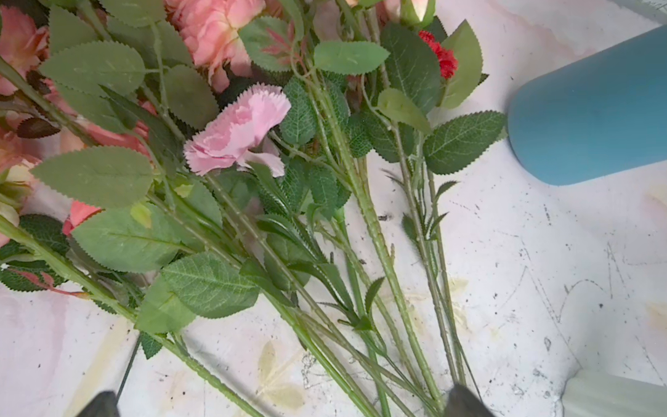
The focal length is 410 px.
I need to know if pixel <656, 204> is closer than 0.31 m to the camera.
no
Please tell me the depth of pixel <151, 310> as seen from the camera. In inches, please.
9.2 in
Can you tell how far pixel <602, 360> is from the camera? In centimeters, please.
43.1 cm
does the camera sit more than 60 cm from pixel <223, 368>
no
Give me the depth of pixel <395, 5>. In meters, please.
0.346 m
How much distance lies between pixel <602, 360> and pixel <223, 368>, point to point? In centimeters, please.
35.5 cm
